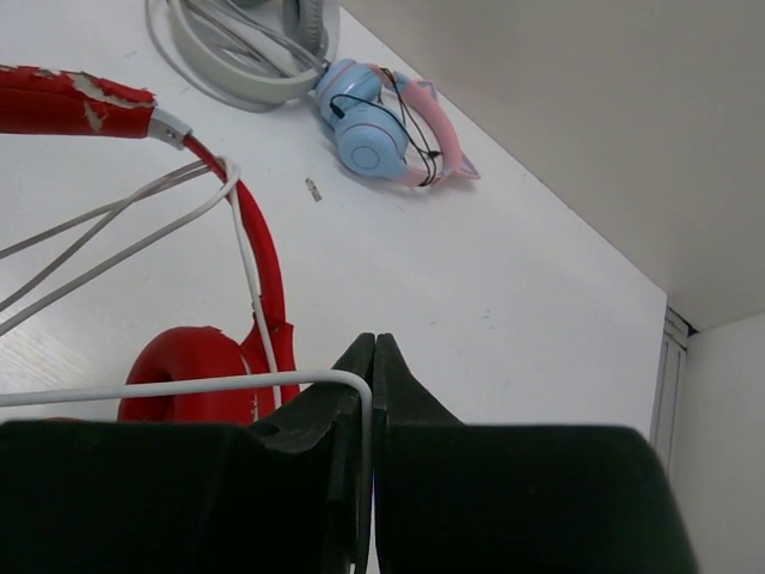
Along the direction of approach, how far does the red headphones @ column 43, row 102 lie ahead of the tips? 6.7 cm.
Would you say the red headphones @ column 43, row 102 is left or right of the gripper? Left.
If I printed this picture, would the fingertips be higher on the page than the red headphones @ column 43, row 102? No.
